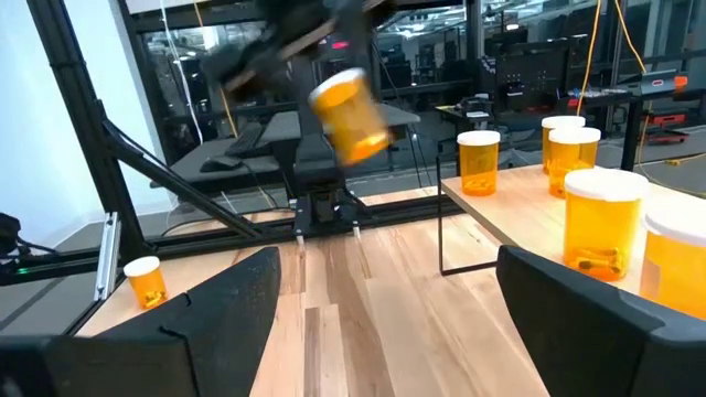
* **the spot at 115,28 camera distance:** 304.3cm
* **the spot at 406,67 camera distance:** 347.3cm
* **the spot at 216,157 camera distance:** 108.1cm
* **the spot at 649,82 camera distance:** 235.6cm
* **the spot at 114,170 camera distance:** 60.1cm
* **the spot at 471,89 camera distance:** 356.3cm
